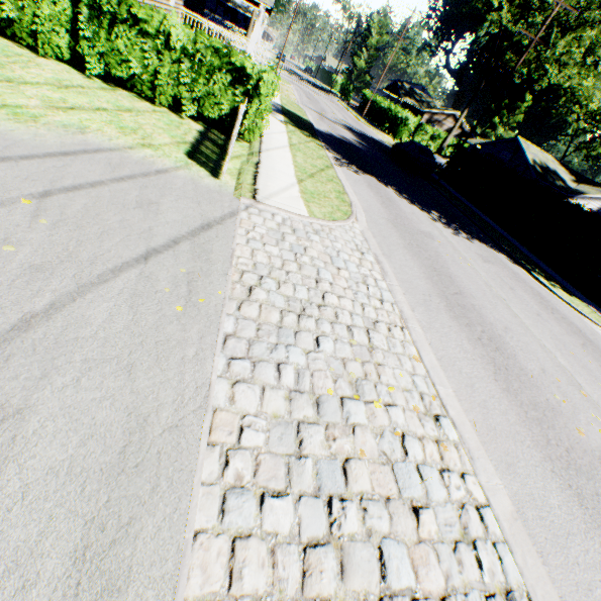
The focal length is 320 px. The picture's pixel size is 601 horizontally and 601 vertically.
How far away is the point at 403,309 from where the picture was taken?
6.35m

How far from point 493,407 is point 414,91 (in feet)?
219

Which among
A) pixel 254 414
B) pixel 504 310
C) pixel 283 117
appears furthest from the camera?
pixel 283 117

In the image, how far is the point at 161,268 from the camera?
439 centimetres

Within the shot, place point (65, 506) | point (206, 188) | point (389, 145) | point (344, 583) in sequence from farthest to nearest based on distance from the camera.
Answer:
point (389, 145)
point (206, 188)
point (344, 583)
point (65, 506)

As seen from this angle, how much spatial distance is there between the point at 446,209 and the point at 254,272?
15357mm

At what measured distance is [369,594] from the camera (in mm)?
2534

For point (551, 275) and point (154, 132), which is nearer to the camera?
point (154, 132)

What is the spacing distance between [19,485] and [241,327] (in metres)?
2.43

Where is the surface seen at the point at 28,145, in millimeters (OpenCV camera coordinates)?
(-4457, -2543, 5266)

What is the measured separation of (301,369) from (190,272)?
2.09 m

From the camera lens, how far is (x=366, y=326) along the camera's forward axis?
528 centimetres

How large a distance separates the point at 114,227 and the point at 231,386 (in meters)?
2.99

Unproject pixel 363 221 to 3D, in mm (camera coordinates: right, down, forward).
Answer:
(1858, -2345, 9506)

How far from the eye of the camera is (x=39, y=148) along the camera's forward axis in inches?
210

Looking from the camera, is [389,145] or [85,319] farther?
[389,145]

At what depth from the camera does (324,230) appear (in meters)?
7.65

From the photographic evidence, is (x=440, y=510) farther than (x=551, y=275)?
No

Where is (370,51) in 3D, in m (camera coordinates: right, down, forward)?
(15.61, -55.85, 70.81)

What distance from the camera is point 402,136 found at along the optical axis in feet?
120

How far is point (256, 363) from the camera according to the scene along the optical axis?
150 inches

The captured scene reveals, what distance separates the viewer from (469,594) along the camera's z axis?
2.84 metres

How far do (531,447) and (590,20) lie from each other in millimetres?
56579
